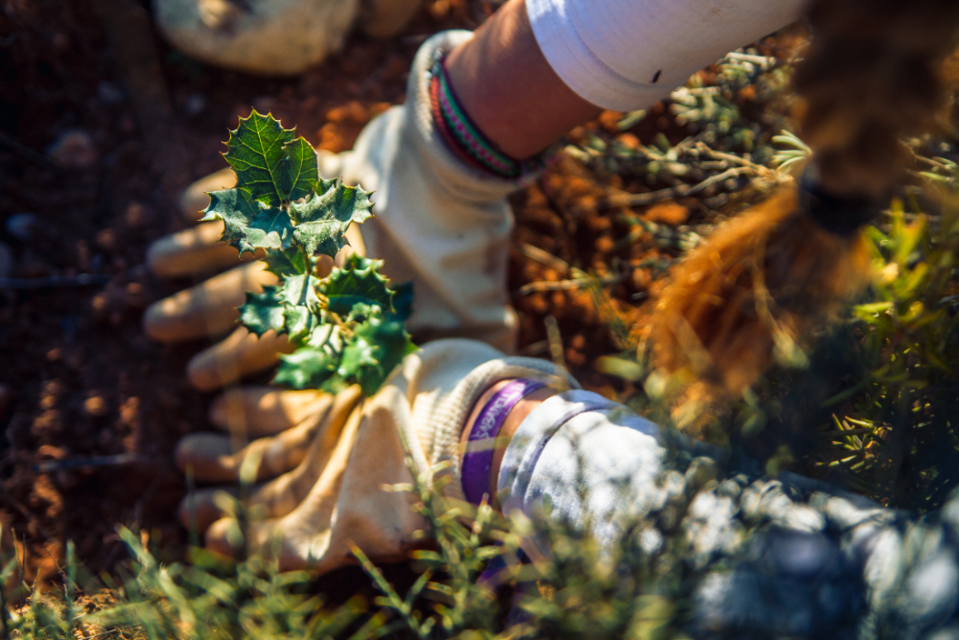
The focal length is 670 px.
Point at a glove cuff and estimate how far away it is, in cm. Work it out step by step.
Location: (433, 137)
Opposite edges: (416, 53), (478, 201)
Apparent size = sqrt((478 - 416)^2 + (201 - 53)^2) = 160 px
Actual size: about 8.9 cm
Distance from the camera = focal length * actual size / apparent size = 670 * 8.9 / 160 = 37.3 cm
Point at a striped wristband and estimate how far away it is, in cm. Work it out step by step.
Location: (471, 132)
Opposite edges: (430, 71), (515, 179)
Apparent size = sqrt((515 - 430)^2 + (179 - 71)^2) = 137 px
Actual size: about 7.5 cm
Distance from the camera = focal length * actual size / apparent size = 670 * 7.5 / 137 = 36.7 cm
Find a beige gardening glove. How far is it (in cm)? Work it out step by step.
Location: (343, 457)
Opposite edges: (188, 526), (548, 362)
Apparent size = sqrt((548 - 188)^2 + (526 - 362)^2) = 396 px
Actual size: about 21.7 cm
Distance from the camera = focal length * actual size / apparent size = 670 * 21.7 / 396 = 36.7 cm
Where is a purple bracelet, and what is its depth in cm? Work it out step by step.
Location: (488, 437)
Opposite edges: (464, 494), (516, 380)
Apparent size = sqrt((516 - 464)^2 + (494 - 380)^2) = 125 px
Actual size: about 6.1 cm
Distance from the camera = focal length * actual size / apparent size = 670 * 6.1 / 125 = 32.7 cm
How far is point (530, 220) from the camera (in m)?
0.500
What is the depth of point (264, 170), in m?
0.257
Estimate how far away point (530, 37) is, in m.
0.329
